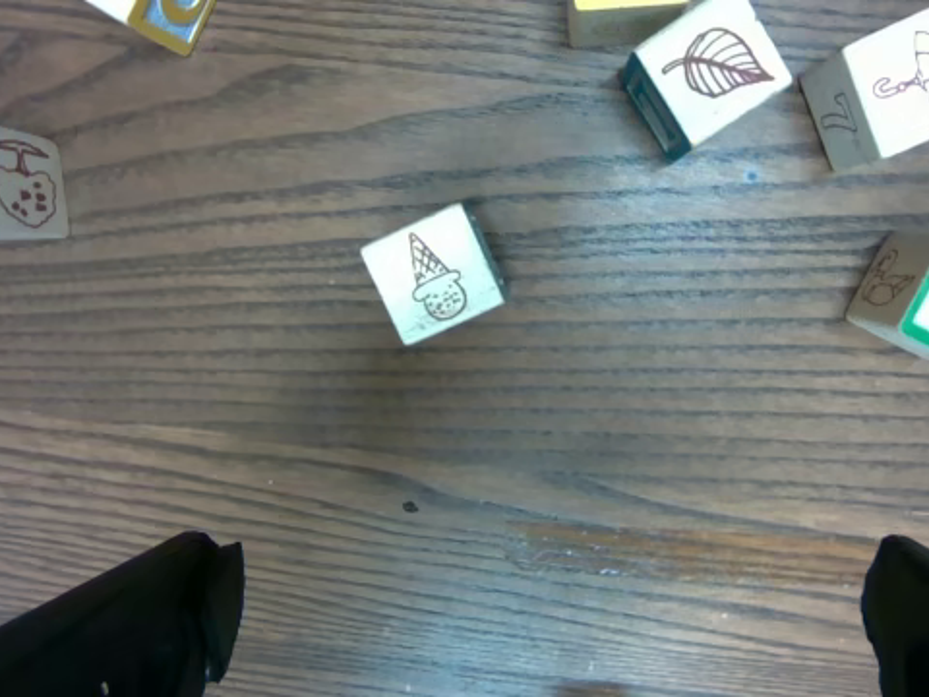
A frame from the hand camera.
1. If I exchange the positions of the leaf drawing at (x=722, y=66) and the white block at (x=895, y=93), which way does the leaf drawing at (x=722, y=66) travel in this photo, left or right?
right
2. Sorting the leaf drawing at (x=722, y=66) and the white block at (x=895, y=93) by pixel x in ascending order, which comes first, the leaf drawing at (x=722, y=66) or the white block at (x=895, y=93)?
the leaf drawing
